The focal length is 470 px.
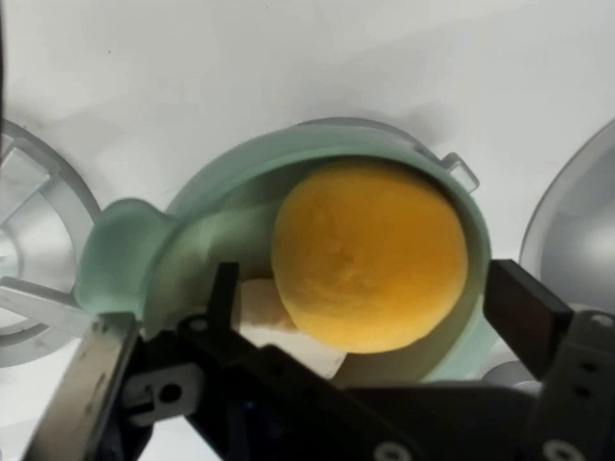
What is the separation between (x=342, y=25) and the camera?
0.615ft

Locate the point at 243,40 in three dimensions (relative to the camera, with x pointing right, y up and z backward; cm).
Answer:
(-2.5, 7.5, -18.3)

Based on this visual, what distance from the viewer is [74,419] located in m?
0.08

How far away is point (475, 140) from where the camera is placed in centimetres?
21.9

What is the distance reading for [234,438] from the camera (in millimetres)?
98

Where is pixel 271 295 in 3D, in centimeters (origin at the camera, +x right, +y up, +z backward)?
(-1.2, -2.2, -16.1)

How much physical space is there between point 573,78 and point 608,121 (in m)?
0.03

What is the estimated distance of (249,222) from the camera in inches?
6.16

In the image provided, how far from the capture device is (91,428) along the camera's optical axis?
8.2cm

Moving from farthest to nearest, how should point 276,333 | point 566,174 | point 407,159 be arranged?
point 566,174, point 276,333, point 407,159

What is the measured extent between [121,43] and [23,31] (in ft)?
0.12

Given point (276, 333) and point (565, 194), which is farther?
point (565, 194)

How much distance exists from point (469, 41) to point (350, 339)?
13.6 centimetres

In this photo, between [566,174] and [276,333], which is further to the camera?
[566,174]

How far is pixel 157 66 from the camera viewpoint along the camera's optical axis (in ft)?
0.60

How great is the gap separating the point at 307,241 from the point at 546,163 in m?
0.15

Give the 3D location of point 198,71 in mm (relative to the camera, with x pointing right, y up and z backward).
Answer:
(-44, 64, -186)

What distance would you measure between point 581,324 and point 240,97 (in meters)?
0.14

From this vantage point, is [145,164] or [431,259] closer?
[431,259]

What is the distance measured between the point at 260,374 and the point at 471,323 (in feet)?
0.30

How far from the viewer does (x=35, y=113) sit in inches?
7.25

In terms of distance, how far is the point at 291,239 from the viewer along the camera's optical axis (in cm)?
14.3

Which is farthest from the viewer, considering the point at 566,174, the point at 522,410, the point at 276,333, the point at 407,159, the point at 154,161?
the point at 566,174
